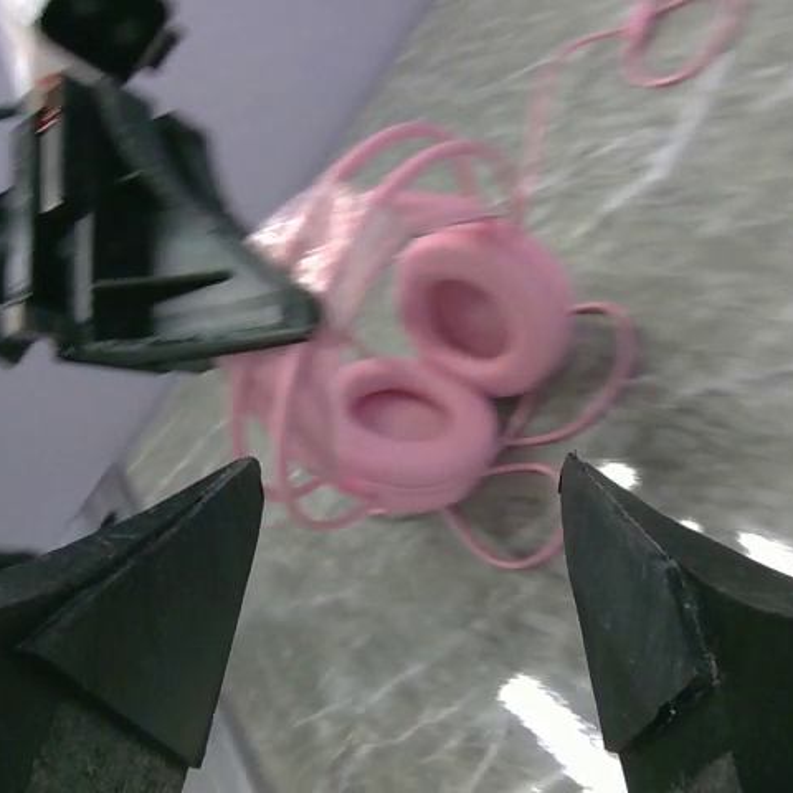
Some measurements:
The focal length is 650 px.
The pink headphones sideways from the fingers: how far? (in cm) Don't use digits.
left one centimetre
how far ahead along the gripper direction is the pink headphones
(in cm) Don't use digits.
eleven centimetres
